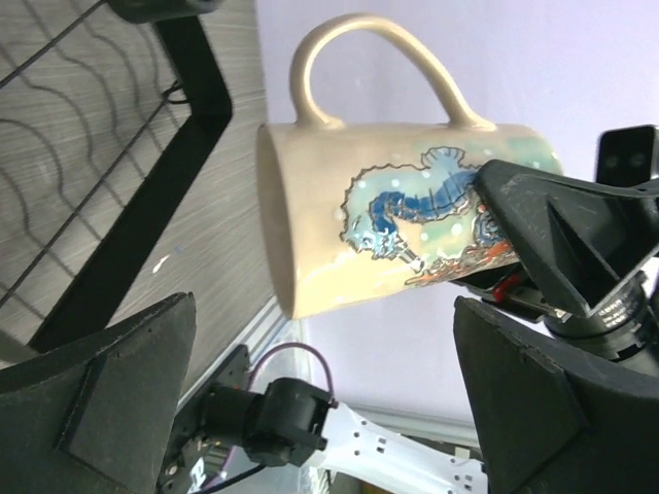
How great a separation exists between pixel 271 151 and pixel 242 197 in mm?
421

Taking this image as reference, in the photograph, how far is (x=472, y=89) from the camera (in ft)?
1.955

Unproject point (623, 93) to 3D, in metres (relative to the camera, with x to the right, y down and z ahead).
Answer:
(0.365, -0.191, 0.547)

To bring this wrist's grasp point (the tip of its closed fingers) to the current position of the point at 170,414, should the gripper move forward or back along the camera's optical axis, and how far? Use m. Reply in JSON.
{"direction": "back", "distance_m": 0.023}

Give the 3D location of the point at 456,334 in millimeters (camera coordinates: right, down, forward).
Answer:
(41, 28, 142)

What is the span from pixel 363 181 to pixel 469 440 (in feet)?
2.403

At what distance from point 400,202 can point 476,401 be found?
0.292ft

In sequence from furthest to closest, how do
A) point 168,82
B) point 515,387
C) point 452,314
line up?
point 452,314, point 168,82, point 515,387

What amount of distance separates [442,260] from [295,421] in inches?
13.09

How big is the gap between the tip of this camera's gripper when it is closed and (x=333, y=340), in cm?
69.4

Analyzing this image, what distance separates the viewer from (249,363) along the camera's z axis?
24.68 inches

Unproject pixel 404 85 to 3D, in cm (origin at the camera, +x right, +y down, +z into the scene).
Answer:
(10.4, -22.4, 61.8)

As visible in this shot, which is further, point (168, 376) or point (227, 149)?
point (227, 149)

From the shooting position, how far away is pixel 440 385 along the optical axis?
79.3cm

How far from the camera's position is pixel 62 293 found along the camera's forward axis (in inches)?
13.39

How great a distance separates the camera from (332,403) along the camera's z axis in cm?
49.6

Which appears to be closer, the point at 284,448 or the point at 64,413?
the point at 64,413

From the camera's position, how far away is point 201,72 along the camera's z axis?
0.414m

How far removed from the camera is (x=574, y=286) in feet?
0.660

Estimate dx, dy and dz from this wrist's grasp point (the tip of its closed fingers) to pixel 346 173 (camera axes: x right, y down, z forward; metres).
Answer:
(0.009, -0.049, 0.034)

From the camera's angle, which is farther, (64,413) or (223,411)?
(223,411)

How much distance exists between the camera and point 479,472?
48.8 cm

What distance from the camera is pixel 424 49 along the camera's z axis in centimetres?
20.0

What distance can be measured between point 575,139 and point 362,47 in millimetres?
310

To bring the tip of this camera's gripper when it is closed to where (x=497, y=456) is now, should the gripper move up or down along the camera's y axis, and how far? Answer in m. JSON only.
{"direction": "down", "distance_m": 0.032}

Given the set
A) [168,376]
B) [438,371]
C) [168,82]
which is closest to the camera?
[168,376]

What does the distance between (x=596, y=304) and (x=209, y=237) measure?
1.391ft
